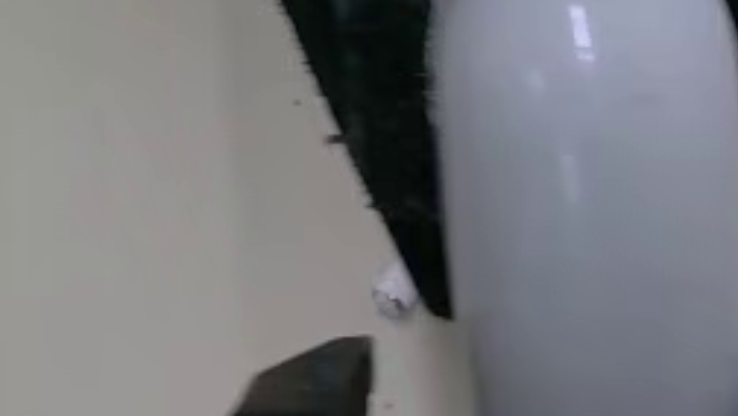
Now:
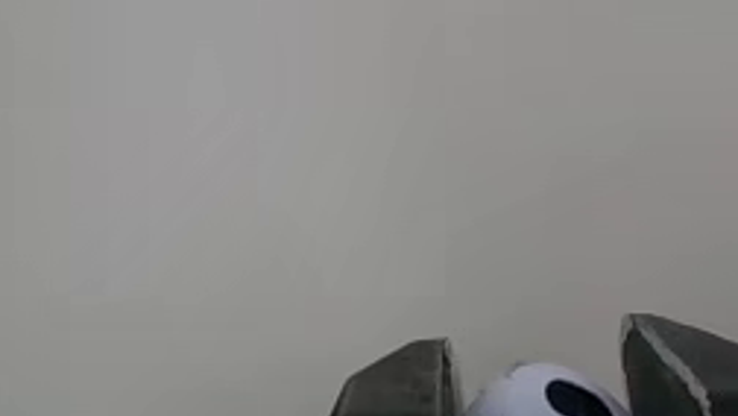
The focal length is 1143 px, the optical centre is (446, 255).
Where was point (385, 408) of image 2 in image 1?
on the gripper
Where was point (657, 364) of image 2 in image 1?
on the gripper
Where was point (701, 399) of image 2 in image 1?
on the gripper
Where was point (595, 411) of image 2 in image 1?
on the gripper
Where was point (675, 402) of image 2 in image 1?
on the gripper
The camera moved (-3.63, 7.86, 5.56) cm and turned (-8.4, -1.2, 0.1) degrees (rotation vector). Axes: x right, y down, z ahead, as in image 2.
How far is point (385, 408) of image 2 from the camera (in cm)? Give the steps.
In image 1: it moves with the camera, so can't triangulate
Depth by eye ≈ 8.0 cm
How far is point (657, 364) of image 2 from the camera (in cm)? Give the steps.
In image 1: it moves with the camera, so can't triangulate
Depth by eye ≈ 8.9 cm
